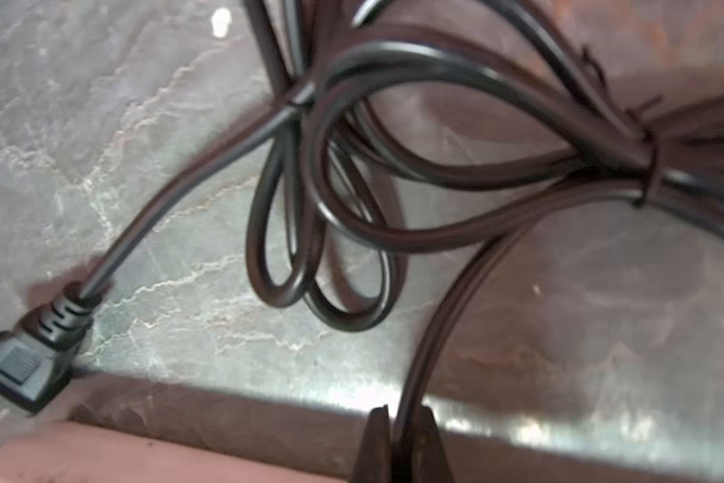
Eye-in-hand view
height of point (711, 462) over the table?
Point (711, 462) is 0.0 centimetres above the table.

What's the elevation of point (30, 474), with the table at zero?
Measured up from the table, point (30, 474) is at 2.6 centimetres.

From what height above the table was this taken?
The camera is 10.0 centimetres above the table.

